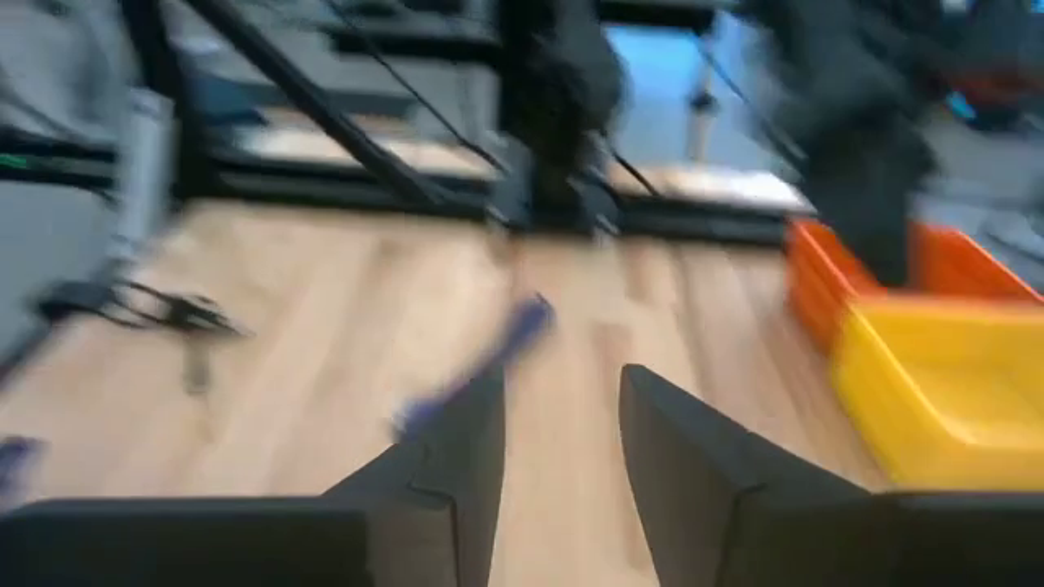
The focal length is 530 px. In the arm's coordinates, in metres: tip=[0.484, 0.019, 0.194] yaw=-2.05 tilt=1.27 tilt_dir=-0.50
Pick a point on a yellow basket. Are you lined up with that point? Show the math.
Yellow basket: pixel (937, 361)
Going straight down, the gripper lands: below the image
Error right in the image ≈ 0.319 m
Error up in the image ≈ 0.208 m
Image right, in the arm's axes = (cos(yaw), sin(yaw)) = (cos(-2.05), sin(-2.05)) = (-0.461, -0.887)
Image up, in the arm's axes = (-sin(yaw), cos(yaw)) = (0.887, -0.461)
Move = error right × image right + error up × image up = 0.319 × (-0.461, -0.887) + 0.208 × (0.887, -0.461) = (0.037, -0.379) m
Goal = tip + move = (0.484, 0.019) + (0.037, -0.379) = (0.521, -0.360) m
Distance to move = √(0.037² + (-0.379)²) = 0.381 m
Lined up (within 0.02 m)? 0.381 ≥ 0.02, so no
